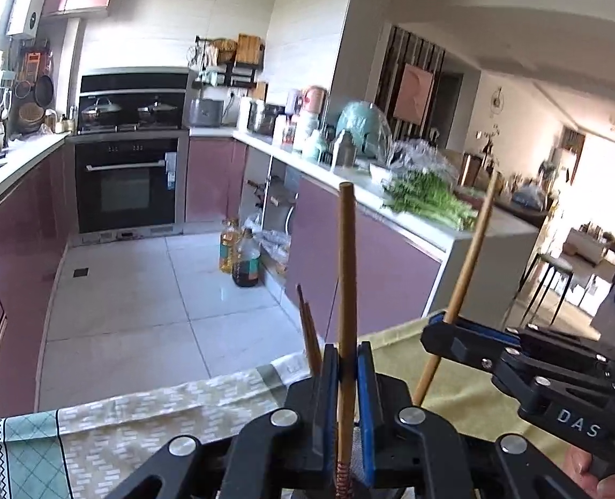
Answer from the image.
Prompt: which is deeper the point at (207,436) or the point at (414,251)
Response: The point at (414,251), it's more distant.

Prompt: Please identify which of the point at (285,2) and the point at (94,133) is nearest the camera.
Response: I'd say the point at (94,133).

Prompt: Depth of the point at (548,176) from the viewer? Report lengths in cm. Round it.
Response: 492 cm.

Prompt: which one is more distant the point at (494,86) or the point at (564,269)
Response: It's the point at (494,86).

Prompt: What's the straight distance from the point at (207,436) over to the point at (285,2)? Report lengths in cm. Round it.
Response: I'd say 292 cm.

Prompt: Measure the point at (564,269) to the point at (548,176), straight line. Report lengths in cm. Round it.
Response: ~435 cm

